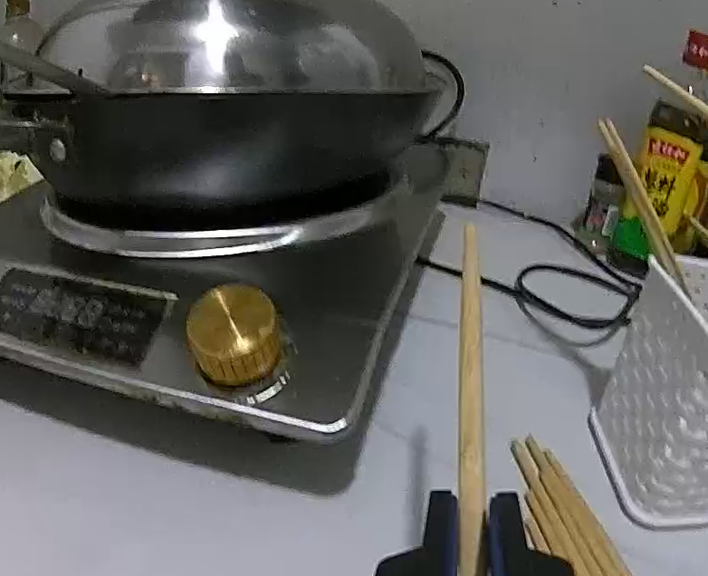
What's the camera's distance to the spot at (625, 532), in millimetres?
The spot at (625, 532) lies at roughly 241 millimetres from the camera.
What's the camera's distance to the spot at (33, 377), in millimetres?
The spot at (33, 377) lies at roughly 328 millimetres from the camera.
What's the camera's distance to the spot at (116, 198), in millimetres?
The spot at (116, 198) lies at roughly 290 millimetres from the camera.
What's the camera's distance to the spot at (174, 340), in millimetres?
The spot at (174, 340) lies at roughly 250 millimetres from the camera.
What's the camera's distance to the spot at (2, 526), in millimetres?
The spot at (2, 526) lies at roughly 225 millimetres from the camera.
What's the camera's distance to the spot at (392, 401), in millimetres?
The spot at (392, 401) lies at roughly 328 millimetres from the camera.
